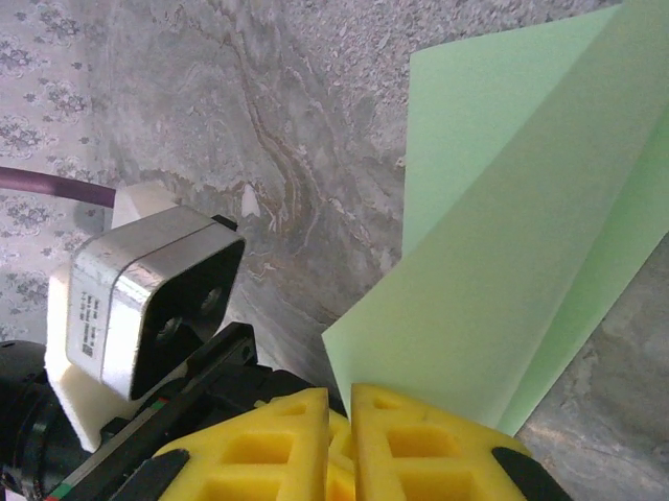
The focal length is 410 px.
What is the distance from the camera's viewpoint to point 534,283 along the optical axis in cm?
9.4

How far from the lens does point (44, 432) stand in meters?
0.144

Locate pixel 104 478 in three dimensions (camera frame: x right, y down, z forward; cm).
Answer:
(-6.1, 6.0, 10.7)

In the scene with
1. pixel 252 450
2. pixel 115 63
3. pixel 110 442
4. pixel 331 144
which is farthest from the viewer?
pixel 115 63

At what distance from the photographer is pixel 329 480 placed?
4.80 inches

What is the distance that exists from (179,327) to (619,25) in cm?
12.1

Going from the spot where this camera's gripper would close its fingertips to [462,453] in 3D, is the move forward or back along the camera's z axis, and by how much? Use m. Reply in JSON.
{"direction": "back", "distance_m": 0.030}

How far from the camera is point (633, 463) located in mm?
86

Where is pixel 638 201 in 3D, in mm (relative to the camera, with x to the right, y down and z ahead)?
(60, -10, 80)

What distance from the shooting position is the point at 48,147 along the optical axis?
2.064 ft

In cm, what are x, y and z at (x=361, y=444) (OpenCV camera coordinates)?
(0.4, 3.2, 6.8)

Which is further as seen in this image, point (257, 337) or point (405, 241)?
point (257, 337)

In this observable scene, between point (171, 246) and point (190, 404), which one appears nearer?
point (171, 246)

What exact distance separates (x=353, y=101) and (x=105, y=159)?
1.813 ft

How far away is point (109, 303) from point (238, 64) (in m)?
0.165

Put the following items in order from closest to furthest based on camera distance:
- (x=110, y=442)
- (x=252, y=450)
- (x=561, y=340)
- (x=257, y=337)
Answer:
(x=252, y=450) < (x=561, y=340) < (x=110, y=442) < (x=257, y=337)

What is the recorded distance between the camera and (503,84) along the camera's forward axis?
0.326 ft

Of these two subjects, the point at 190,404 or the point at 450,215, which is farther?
the point at 190,404

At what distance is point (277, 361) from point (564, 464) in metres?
0.143

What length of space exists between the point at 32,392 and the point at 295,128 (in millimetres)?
149

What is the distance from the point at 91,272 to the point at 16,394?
10.8 cm

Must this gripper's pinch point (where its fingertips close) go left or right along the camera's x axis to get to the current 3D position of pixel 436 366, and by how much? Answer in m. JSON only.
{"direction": "right", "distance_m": 0.021}

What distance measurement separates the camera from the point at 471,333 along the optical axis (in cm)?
9.3

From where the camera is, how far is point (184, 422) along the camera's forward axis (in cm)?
13.0

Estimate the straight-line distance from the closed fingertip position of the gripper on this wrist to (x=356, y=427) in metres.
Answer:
0.019

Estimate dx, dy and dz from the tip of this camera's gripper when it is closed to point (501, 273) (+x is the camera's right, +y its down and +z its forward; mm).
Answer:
(38, -30, 2)

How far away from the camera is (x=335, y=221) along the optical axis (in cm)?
16.1
